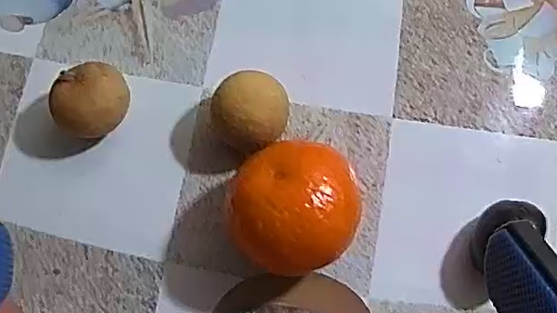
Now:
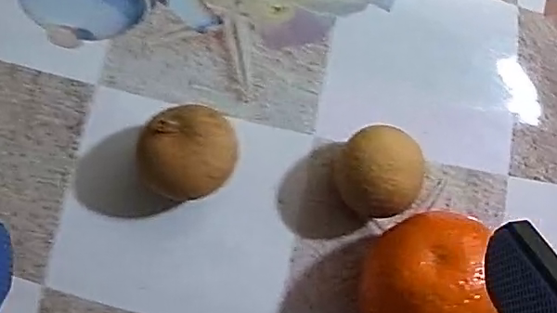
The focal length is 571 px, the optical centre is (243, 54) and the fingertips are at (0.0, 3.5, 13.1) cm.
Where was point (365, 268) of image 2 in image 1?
[231, 192]
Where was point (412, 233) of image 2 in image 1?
[260, 156]
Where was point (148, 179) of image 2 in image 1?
[58, 122]
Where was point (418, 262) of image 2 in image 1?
[258, 177]
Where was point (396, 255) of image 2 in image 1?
[244, 175]
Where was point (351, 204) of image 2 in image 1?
[227, 141]
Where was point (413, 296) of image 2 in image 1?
[250, 205]
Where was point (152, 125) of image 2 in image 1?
[58, 77]
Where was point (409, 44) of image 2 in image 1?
[293, 6]
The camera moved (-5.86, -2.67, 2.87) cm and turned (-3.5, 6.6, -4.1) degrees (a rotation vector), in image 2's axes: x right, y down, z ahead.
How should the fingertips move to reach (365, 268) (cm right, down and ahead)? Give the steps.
Same point in image 1: (231, 192)
Lens distortion: significant, but it mostly cancels in the depth
Corrected for the turn = (231, 192) rotated by (3.5, -6.6, 4.1) degrees = (157, 153)
Disparity in x = 157 - 365 = -208 px
Pixels from centre = 157 - 243 = -86 px
Depth = (focal length * move right - pixels from centre * move ahead) / disparity = (571 * (-5.86) - (-86) * 2.87) / (-208) = (-3346.06 - (-246.82)) / (-208) = -3099.24 / (-208) = 14.9 cm
Right of the camera ≈ 3.4 cm
Down from the camera ≈ 6.0 cm
From the fingertips = (right, down, depth) - fingertips = (3.4, 6.0, 14.9) - (0.0, 3.5, 13.1) = (3.4, 2.5, 1.8) cm
Would the fingertips close on that exact spot? no
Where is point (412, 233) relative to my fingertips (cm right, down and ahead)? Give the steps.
Same point in image 1: (260, 156)
Lens distortion: significant, but it mostly cancels in the depth
Corrected for the turn = (260, 156) rotated by (3.5, -6.6, 4.1) degrees = (188, 119)
Disparity in x = 188 - 412 = -224 px
Pixels from centre = 188 - 243 = -55 px
Depth = (focal length * move right - pixels from centre * move ahead) / disparity = (571 * (-5.86) - (-55) * 2.87) / (-224) = (-3346.06 - (-157.85)) / (-224) = -3188.21 / (-224) = 14.2 cm
Right of the camera ≈ 4.5 cm
Down from the camera ≈ 4.8 cm
From the fingertips = (right, down, depth) - fingertips = (4.5, 4.8, 14.2) - (0.0, 3.5, 13.1) = (4.5, 1.3, 1.1) cm
Would the fingertips close on that exact spot? maybe
